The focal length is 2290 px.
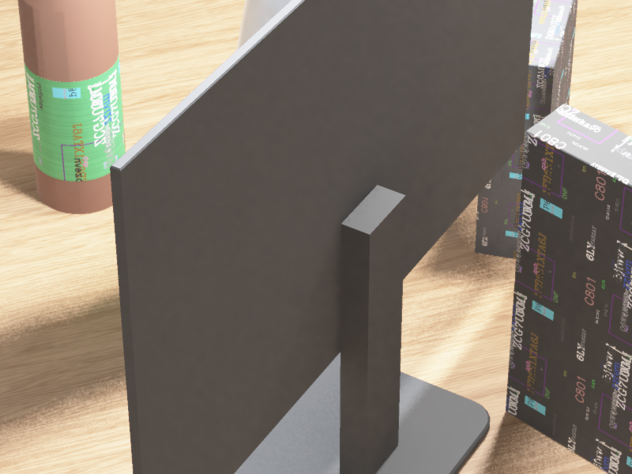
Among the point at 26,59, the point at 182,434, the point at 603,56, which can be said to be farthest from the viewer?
the point at 603,56

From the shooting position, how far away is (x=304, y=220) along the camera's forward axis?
167.2 centimetres

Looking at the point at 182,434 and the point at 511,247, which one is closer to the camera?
the point at 182,434

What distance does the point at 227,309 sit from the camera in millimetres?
1607

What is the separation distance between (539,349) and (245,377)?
1.076 feet

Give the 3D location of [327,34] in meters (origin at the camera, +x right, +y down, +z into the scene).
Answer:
(0.008, -0.142, 1.601)

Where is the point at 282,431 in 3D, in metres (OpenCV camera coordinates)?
(-0.029, 0.165, 1.941)

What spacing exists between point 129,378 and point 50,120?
0.640 m

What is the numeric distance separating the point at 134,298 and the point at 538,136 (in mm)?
430

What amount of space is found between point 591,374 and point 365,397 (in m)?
0.190

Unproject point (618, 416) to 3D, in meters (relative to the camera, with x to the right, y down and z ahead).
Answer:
(0.248, 0.147, 1.870)

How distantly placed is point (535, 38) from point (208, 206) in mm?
579

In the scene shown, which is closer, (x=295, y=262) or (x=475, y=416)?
(x=295, y=262)

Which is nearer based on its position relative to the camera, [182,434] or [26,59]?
[182,434]

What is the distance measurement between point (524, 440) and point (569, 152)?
0.997 ft

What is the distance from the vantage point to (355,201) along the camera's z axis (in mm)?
1742

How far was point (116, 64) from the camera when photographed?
211.1 cm

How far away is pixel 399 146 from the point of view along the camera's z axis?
178.2 cm

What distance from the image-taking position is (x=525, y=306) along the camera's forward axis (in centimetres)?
188.4

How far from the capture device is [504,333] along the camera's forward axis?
205.1cm

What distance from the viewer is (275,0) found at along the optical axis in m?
1.852

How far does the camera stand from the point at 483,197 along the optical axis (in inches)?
82.40

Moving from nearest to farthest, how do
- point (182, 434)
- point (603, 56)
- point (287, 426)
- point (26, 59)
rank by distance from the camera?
point (182, 434)
point (287, 426)
point (26, 59)
point (603, 56)
